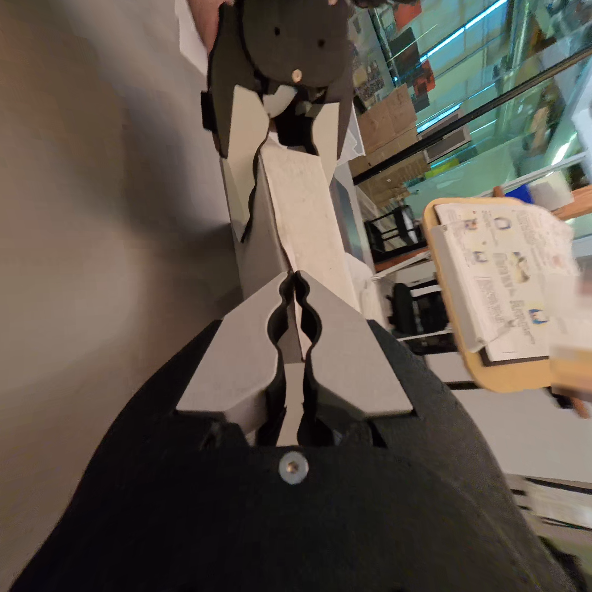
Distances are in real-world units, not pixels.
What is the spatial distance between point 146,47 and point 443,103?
6502 mm

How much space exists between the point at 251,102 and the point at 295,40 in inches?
1.66

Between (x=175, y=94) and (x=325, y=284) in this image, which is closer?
(x=325, y=284)

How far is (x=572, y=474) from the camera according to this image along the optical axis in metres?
3.146

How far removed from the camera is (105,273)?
162mm

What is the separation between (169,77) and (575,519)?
228.7cm

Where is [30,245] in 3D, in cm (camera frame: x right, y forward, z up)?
(-14.6, 13.6, 2.7)

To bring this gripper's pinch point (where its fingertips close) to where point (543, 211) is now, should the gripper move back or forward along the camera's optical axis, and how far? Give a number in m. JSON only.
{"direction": "forward", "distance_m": 0.347}

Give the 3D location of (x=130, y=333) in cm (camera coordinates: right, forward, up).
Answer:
(-10.9, 16.4, -2.5)

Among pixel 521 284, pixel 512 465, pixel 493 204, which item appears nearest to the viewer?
pixel 521 284

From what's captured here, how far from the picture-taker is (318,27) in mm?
151

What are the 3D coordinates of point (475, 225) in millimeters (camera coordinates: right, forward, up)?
(326, 451, 129)

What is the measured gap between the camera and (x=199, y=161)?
0.835 feet

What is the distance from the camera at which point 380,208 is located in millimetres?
4491

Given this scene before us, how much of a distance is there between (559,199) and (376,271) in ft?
4.808

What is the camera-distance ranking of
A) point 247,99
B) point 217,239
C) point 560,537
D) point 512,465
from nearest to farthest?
point 247,99
point 217,239
point 512,465
point 560,537

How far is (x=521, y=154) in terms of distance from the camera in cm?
408.9

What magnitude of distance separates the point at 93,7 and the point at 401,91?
3712mm

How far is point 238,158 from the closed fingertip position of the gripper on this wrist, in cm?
9.0

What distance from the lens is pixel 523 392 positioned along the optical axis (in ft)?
11.073

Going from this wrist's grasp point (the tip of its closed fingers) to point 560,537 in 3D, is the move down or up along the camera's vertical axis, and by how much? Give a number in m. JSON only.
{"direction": "down", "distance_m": 4.411}

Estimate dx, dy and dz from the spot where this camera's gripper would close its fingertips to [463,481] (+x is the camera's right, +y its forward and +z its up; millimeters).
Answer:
(34, -101, -53)

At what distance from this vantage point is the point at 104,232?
16.7cm

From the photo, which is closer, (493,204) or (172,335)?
(172,335)

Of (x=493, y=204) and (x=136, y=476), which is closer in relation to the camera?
(x=136, y=476)

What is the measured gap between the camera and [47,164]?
0.497ft

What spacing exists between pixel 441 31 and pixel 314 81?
6.385m
